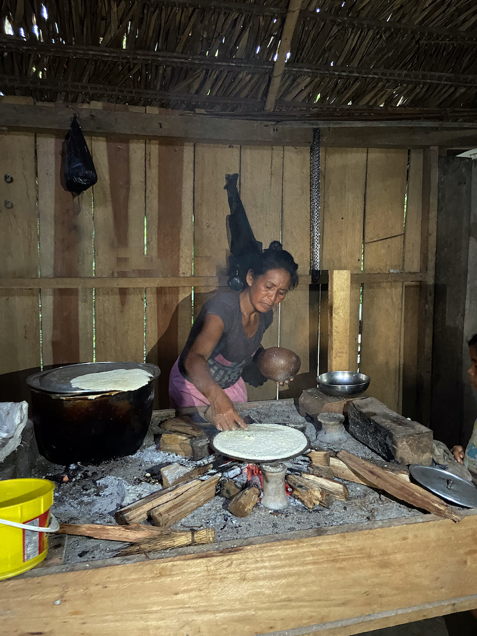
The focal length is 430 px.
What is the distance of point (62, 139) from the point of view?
3.53m

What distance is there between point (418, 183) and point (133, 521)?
3.97 metres

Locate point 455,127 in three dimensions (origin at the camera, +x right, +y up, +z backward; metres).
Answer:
(1.99, 1.75, -4.00)

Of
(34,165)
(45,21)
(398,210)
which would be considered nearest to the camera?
(45,21)

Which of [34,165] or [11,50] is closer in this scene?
[11,50]

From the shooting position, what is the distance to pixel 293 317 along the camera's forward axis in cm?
413

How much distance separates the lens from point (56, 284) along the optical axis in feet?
11.7

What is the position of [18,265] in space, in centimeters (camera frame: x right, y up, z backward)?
(-179, 43, -354)

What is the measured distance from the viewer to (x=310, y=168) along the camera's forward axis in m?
3.92

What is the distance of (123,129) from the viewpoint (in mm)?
3506

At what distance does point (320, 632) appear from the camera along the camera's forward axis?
1.54 meters

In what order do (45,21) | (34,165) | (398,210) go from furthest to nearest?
(398,210) → (34,165) → (45,21)

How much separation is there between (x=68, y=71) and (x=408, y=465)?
3.44 metres

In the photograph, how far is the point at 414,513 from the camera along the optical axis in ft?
5.76

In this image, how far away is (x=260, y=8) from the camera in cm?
291

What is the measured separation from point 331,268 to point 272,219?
2.43 ft

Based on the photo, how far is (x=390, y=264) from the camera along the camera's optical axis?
4266mm

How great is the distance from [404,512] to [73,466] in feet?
5.00

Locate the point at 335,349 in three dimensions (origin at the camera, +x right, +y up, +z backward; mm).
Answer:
(708, -231, -3176)

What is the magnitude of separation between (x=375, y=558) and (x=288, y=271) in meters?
1.95

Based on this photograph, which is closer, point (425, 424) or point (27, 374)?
point (27, 374)

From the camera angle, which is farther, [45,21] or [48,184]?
[48,184]

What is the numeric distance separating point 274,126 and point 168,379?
7.88ft
